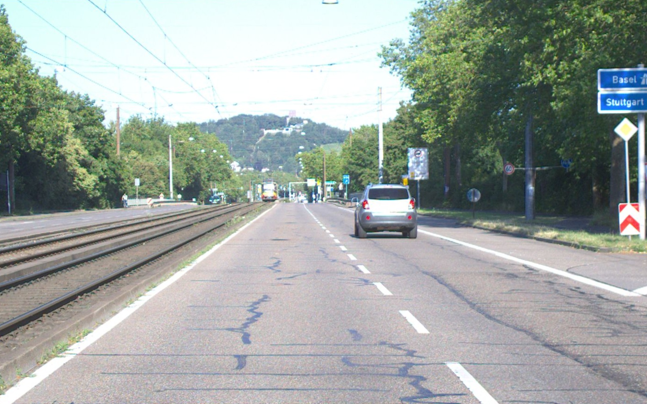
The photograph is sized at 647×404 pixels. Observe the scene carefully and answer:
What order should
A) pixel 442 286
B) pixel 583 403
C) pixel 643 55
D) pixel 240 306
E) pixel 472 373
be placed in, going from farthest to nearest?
pixel 643 55, pixel 442 286, pixel 240 306, pixel 472 373, pixel 583 403

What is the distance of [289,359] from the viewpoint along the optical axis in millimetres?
14484

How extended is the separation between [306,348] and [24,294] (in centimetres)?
1143

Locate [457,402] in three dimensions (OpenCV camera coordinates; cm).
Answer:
(95, 143, 1148)

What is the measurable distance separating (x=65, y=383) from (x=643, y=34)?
42.5 meters

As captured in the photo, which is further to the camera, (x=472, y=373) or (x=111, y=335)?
(x=111, y=335)

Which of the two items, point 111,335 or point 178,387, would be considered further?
point 111,335

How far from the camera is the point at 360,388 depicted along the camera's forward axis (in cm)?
1235

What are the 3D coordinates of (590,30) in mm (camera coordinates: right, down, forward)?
(8692, -5549, 52332)

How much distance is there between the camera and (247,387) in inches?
483

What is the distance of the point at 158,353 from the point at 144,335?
67.5 inches

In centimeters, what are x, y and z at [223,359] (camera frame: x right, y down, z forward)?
(-90, 141, 1443)

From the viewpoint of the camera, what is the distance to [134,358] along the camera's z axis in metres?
14.5

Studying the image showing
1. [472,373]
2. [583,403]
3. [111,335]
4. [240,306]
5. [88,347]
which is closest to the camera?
[583,403]

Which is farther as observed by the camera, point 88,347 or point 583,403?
point 88,347

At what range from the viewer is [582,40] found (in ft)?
177

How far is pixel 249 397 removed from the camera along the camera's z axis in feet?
38.5

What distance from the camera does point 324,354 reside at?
1495 centimetres

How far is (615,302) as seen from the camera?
2180 cm

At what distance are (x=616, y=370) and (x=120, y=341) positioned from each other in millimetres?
5113

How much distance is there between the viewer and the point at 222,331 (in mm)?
17288

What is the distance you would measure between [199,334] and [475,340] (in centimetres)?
287

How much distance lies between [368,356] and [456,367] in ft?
4.09
